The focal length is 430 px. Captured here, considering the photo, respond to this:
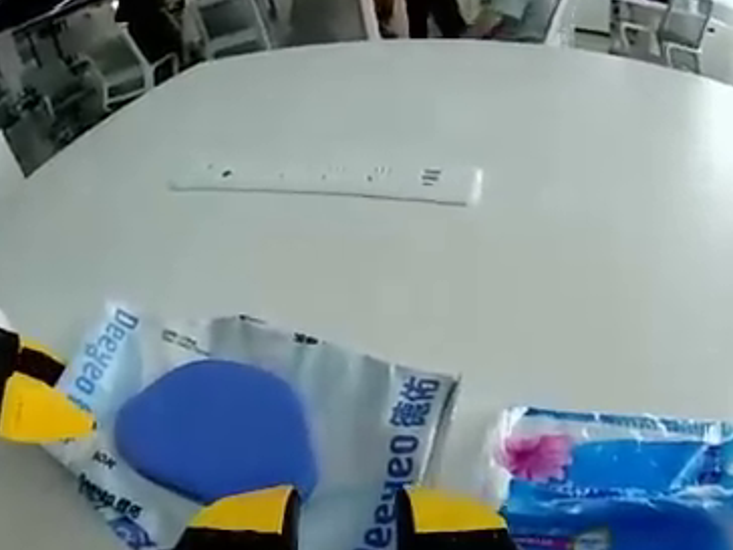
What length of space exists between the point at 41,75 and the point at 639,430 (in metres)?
5.545

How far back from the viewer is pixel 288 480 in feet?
0.521

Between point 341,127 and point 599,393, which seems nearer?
point 599,393

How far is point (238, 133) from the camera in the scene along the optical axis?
0.478 meters

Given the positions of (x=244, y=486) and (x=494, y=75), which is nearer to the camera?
(x=244, y=486)

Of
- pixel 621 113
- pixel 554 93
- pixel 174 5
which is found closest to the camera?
pixel 621 113

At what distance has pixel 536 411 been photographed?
176 mm

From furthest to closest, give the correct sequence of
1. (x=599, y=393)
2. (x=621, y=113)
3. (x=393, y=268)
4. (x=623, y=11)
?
1. (x=623, y=11)
2. (x=621, y=113)
3. (x=393, y=268)
4. (x=599, y=393)

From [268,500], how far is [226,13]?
2934mm

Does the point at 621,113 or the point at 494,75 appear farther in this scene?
the point at 494,75

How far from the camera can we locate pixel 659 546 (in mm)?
110

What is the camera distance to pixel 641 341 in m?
0.198

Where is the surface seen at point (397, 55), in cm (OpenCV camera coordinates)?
(5.9, -38.4, 67.3)

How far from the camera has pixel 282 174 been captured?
379mm

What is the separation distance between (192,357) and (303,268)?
0.305 ft

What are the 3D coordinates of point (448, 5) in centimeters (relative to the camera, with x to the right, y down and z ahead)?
(52.2, -165.6, 220.0)

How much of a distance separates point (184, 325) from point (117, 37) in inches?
123.00

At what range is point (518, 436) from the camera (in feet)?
0.546

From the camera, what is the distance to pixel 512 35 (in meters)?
1.393

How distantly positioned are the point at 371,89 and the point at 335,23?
1039 millimetres

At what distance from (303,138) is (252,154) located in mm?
56

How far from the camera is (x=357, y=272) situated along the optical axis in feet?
0.873

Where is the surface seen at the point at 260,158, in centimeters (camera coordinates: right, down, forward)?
(-10.6, -12.0, 41.4)
